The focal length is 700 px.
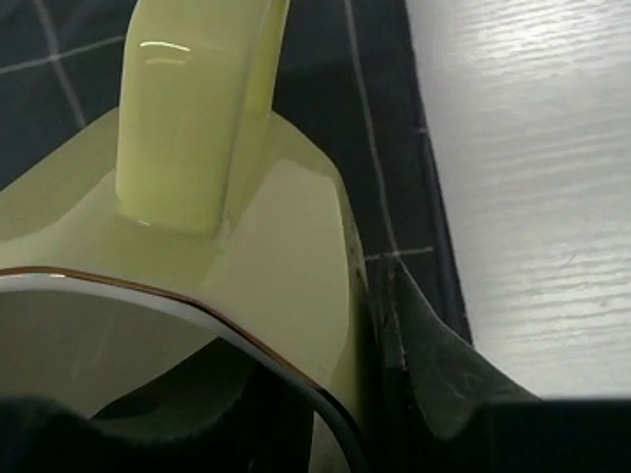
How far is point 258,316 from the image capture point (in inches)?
3.39

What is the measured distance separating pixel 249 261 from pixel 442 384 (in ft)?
0.096

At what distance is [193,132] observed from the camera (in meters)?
0.084

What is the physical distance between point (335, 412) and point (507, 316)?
0.162 meters

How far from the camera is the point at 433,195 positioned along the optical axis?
228 millimetres

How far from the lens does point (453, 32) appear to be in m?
0.217

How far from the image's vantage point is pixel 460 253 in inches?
9.25

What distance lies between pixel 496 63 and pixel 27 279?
17.4 centimetres

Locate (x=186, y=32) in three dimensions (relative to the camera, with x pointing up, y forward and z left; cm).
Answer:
(2.3, 7.8, 1.5)

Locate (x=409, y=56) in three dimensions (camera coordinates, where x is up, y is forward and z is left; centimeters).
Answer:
(5.8, 21.8, -3.0)

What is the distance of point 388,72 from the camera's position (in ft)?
0.719

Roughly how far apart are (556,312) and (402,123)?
0.085m

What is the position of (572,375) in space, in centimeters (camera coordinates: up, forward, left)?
(-4.9, 24.1, -9.1)

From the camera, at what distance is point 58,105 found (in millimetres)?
236

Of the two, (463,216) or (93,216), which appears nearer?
(93,216)

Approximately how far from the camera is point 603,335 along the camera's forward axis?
0.236 metres

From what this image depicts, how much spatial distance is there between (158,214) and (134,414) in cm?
2.5

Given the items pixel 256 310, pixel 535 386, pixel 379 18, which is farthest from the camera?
pixel 535 386

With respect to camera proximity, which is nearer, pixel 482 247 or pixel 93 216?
pixel 93 216

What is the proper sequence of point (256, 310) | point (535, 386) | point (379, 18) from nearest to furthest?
point (256, 310) < point (379, 18) < point (535, 386)

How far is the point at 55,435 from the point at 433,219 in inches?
7.95

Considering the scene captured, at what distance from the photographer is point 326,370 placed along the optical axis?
91mm

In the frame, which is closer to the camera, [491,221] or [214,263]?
[214,263]
